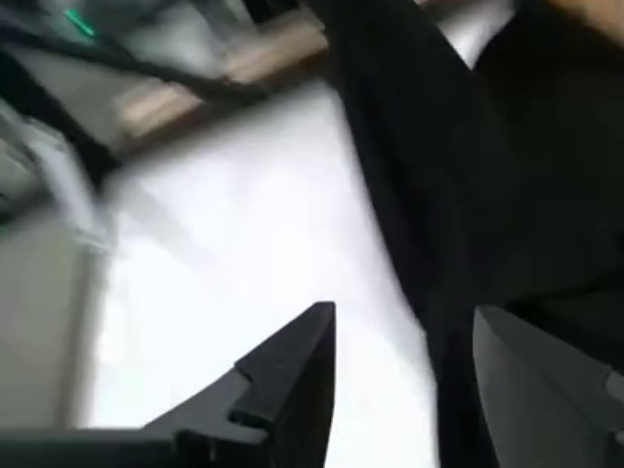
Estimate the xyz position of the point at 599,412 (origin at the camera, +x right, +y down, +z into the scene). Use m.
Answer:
(0.035, 0.022, 0.060)

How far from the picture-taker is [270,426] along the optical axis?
5.9 cm

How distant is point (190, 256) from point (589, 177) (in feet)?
1.301

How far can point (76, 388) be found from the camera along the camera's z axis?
1.701 ft

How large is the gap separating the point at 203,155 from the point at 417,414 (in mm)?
442

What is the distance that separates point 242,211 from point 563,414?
52.9 centimetres

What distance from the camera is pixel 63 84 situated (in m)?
0.639

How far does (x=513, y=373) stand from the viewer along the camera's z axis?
8.0cm

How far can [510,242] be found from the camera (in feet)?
1.247

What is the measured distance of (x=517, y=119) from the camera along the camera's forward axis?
46.8 centimetres

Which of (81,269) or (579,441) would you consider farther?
(81,269)

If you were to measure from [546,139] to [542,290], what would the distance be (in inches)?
6.18

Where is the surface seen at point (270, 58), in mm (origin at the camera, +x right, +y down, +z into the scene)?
(-54, -236, 713)

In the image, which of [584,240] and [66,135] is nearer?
[584,240]

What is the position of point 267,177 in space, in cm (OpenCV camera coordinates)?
(-4.8, -6.4, 59.8)

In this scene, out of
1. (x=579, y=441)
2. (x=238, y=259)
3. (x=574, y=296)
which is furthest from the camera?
(x=238, y=259)

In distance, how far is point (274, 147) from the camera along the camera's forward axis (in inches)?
24.71

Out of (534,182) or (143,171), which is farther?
(143,171)

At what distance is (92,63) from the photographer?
0.599 meters

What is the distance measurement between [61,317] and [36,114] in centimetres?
23.4

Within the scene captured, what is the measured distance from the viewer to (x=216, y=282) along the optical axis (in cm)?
53.3

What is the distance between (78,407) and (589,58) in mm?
580

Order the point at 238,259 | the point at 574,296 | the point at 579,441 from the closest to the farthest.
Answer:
the point at 579,441
the point at 574,296
the point at 238,259
